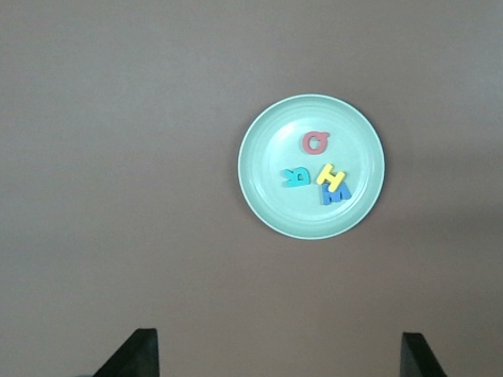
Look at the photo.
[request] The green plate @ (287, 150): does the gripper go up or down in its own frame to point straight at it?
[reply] Up
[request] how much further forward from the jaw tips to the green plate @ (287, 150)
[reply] Approximately 42.4 centimetres
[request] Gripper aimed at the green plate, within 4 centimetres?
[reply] No
